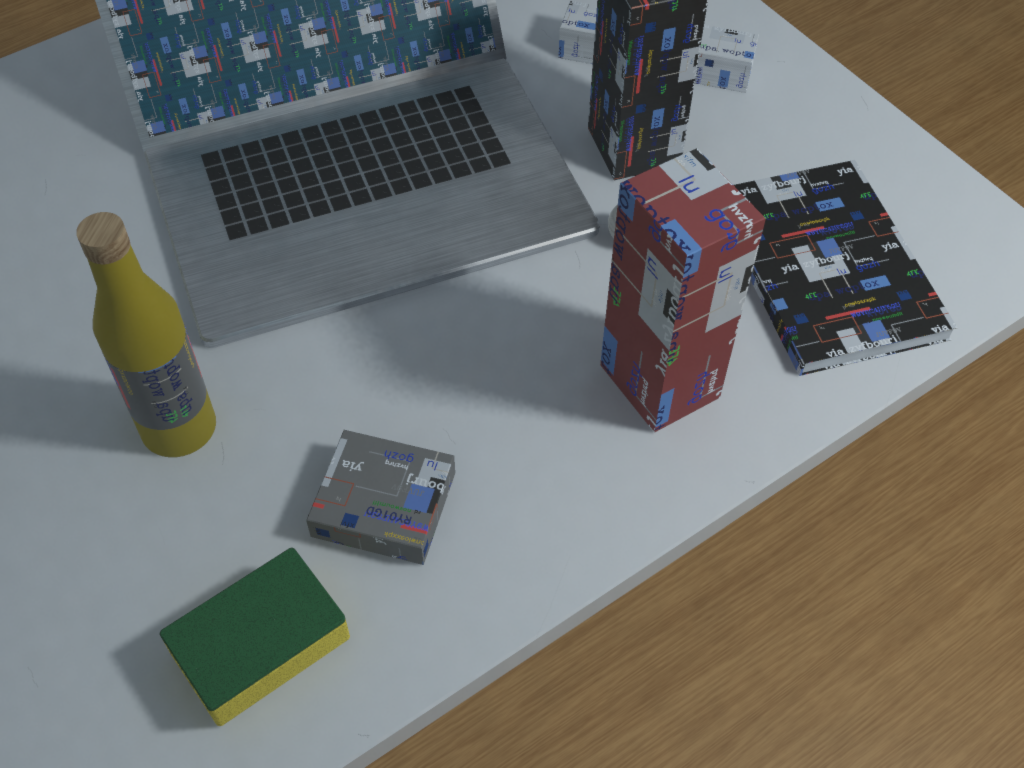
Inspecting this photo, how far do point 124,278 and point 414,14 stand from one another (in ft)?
1.590

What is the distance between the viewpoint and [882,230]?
42.53 inches

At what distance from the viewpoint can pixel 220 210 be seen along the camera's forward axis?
109.8 cm

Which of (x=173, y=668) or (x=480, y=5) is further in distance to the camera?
(x=480, y=5)

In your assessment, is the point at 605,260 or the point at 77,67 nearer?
the point at 605,260

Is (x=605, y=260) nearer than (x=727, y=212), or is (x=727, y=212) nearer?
(x=727, y=212)

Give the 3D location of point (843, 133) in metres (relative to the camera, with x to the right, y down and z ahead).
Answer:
(0.315, -0.238, 1.174)

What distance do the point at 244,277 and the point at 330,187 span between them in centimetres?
12.3

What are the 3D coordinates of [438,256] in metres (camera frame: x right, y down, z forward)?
(-0.064, -0.110, 1.068)

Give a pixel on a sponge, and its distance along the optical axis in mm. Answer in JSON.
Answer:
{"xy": [255, 635], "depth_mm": 842}

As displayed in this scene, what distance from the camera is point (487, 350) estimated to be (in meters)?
1.025

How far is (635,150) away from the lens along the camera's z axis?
3.650ft

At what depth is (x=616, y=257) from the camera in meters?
0.899

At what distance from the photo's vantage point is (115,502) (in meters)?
0.941

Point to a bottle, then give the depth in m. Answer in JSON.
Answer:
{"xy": [145, 344], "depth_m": 0.850}

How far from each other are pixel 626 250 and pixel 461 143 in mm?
322

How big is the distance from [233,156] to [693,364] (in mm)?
484

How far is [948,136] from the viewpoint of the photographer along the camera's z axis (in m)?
2.033

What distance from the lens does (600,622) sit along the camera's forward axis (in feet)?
5.046
